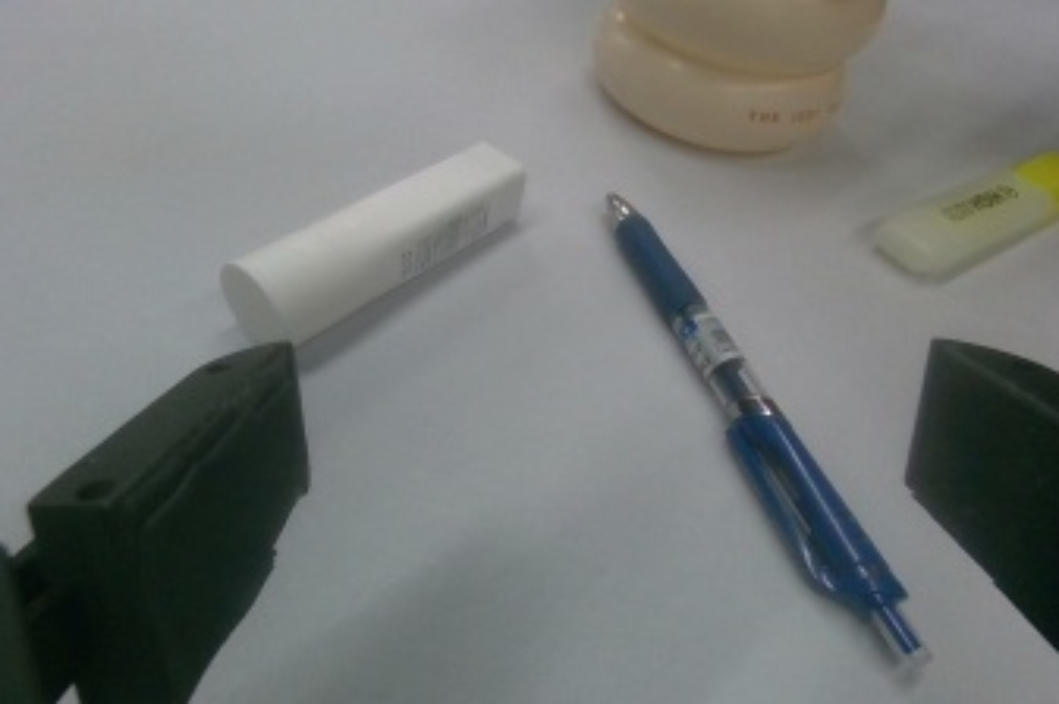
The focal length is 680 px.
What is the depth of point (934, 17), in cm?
41.1
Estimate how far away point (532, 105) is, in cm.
26.7
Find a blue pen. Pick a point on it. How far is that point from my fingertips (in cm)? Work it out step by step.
Where the fingertips would meet: at (599, 372), depth ≈ 11.4 cm
Blue pen: at (752, 422), depth ≈ 16.5 cm
Forward = object depth - fingertip depth = 16.5 - 11.4 = 5.1 cm
Right of the fingertips ≈ 4.1 cm
Down from the fingertips ≈ 1.6 cm
Total distance = sqrt(forward^2 + right^2 + down^2) = sqrt(5.1^2 + 4.1^2 + 1.6^2) = 6.7 cm
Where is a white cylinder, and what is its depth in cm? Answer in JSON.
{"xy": [378, 240], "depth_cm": 17.3}
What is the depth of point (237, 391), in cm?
7.8
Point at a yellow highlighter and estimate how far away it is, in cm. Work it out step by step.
Position in the image: (985, 215)
Edge pixels: (973, 183), (1002, 249)
Apparent size = sqrt((1002 - 973)^2 + (249 - 183)^2) = 72 px
Physical size ≈ 2.6 cm
Distance = focal length * physical size / apparent size = 680 * 2.6 / 72 = 24.6 cm
